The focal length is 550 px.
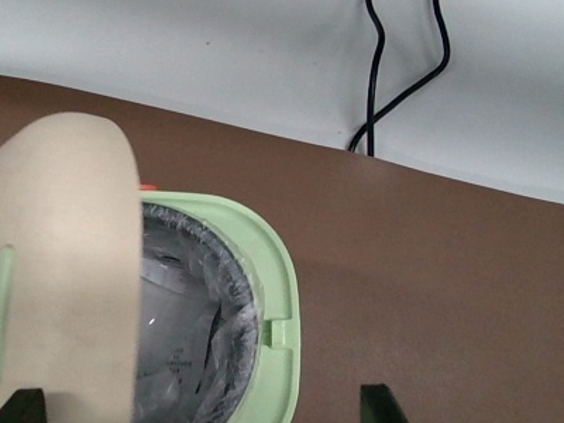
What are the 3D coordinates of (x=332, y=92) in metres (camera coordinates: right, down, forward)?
(0.047, -0.115, 0.525)

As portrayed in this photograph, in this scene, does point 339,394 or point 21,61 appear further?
point 21,61

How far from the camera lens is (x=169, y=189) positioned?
480mm

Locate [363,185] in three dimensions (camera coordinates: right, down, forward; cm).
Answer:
(7.2, -2.4, 49.9)

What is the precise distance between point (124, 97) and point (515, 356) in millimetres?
419

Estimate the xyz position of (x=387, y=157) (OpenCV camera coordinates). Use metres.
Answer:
(0.098, -0.051, 0.517)

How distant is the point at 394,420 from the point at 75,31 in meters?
0.500

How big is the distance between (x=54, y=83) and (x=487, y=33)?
427 millimetres

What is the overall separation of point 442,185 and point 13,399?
440 millimetres

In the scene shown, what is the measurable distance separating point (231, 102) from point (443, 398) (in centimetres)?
32.2

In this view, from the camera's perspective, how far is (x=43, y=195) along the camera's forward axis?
0.155 m

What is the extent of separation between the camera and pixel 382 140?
1.706 ft

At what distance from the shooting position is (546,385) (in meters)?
0.482

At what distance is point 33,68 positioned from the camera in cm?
49.8

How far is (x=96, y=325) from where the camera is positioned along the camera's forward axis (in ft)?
0.466

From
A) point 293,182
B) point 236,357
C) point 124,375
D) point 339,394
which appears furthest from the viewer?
point 293,182

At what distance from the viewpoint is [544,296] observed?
1.631ft

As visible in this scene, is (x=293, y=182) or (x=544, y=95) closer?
(x=293, y=182)

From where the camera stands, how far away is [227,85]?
51.5 centimetres

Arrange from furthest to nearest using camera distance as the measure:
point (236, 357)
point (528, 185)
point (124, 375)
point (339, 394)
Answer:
point (528, 185)
point (339, 394)
point (236, 357)
point (124, 375)

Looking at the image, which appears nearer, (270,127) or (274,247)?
(274,247)

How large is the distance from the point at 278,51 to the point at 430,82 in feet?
0.498

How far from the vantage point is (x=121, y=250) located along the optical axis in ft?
0.484
